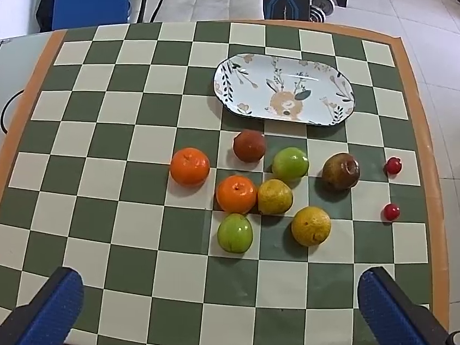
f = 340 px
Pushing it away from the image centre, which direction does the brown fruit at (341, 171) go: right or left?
right
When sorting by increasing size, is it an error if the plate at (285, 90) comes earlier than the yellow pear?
yes
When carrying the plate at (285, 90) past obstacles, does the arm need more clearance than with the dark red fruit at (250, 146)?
yes
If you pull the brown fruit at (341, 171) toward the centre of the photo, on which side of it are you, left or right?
left
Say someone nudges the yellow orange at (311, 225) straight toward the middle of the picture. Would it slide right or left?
left
